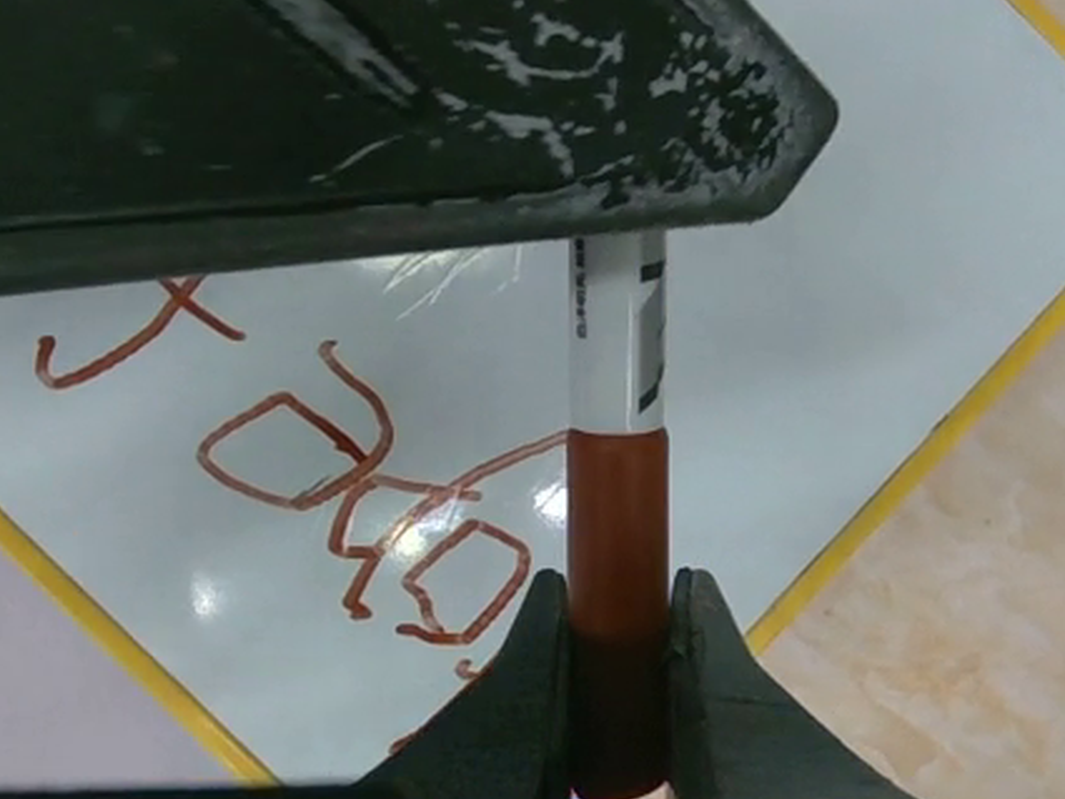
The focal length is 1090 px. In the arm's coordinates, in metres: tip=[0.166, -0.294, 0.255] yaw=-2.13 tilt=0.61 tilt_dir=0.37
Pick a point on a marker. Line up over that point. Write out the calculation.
Marker: pixel (617, 266)
Where the gripper would land: (947, 252)
Gap right in the picture ≈ 0.007 m, ignoring height (the point only appears left of the landing spot because of the viewpoint)
Gap up in the picture ≈ 0.054 m
Picture right, in the arm's axes = (cos(yaw), sin(yaw)) = (cos(-2.13), sin(-2.13)) = (-0.531, -0.848)
Picture up, in the arm's axes = (-sin(yaw), cos(yaw)) = (0.848, -0.531)
Move = gap right × picture right + gap up × picture up = 0.007 × (-0.531, -0.848) + 0.054 × (0.848, -0.531) = (0.042, -0.035) m
New position = tip + move = (0.166, -0.294) + (0.042, -0.035) = (0.208, -0.329) m
Distance to move = √(0.042² + (-0.035)²) = 0.055 m
Lined up to begin with (within 0.02 m)? 0.055 ≥ 0.02, so no
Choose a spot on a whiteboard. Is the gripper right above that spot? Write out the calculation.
Whiteboard: pixel (249, 449)
Where the gripper would land: (947, 252)
Gap right in the picture ≈ -0.124 m
Gap up in the picture ≈ -0.032 m
Picture right, in the arm's axes = (cos(yaw), sin(yaw)) = (cos(-2.13), sin(-2.13)) = (-0.531, -0.848)
Picture up, in the arm's axes = (-sin(yaw), cos(yaw)) = (0.848, -0.531)
Move = gap right × picture right + gap up × picture up = -0.124 × (-0.531, -0.848) + (-0.032) × (0.848, -0.531) = (0.039, 0.122) m
New position = tip + move = (0.166, -0.294) + (0.039, 0.122) = (0.205, -0.172) m
Distance to move = √(0.039² + 0.122²) = 0.128 m
Lined up (within 0.02 m)? 0.128 ≥ 0.02, so no
